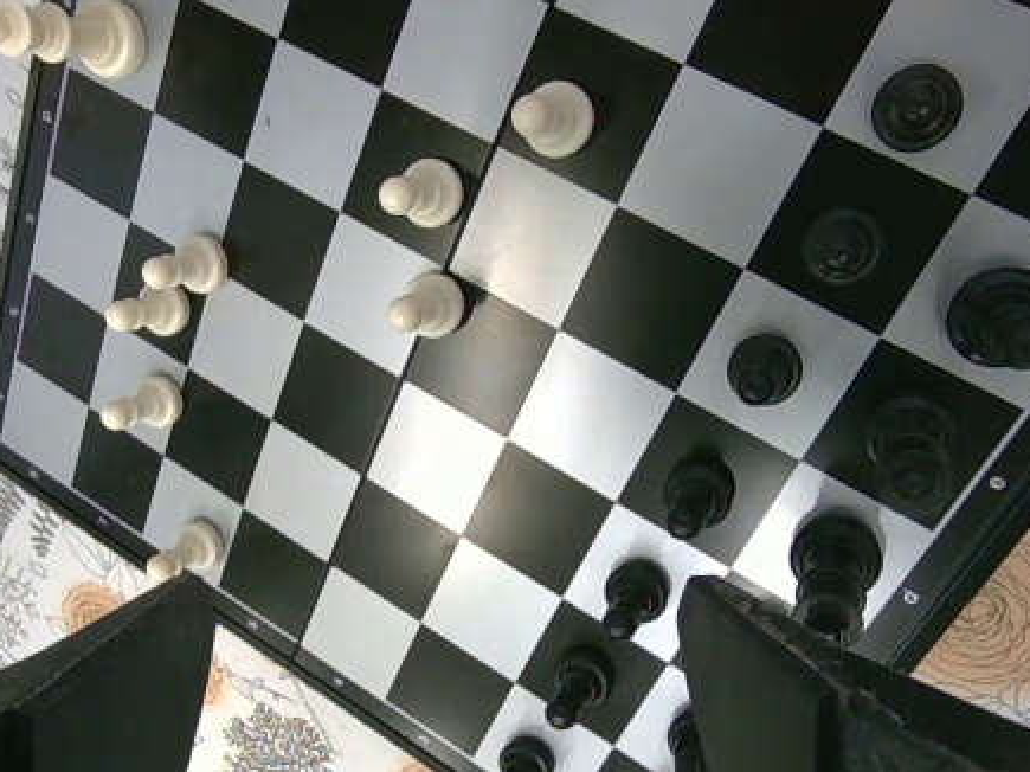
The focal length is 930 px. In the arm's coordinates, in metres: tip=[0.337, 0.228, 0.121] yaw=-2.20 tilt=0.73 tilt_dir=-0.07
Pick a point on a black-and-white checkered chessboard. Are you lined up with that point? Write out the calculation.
Black-and-white checkered chessboard: at (427, 505)
Spot straight below the gripper: (603, 467)
Offset right in the image ≈ -0.049 m
Offset up in the image ≈ -0.016 m
Image right, in the arm's axes = (cos(yaw), sin(yaw)) = (cos(-2.20), sin(-2.20)) = (-0.589, -0.808)
Image up, in the arm's axes = (-sin(yaw), cos(yaw)) = (0.808, -0.589)
Move = offset right · image right + offset up · image up = -0.049 · (-0.589, -0.808) + (-0.016) · (0.808, -0.589) = (0.016, 0.049) m
New position = tip + move = (0.337, 0.228) + (0.016, 0.049) = (0.353, 0.277) m
Distance to move = √(0.016² + 0.049²) = 0.052 m
Lined up (within 0.02 m)? 0.052 ≥ 0.02, so no
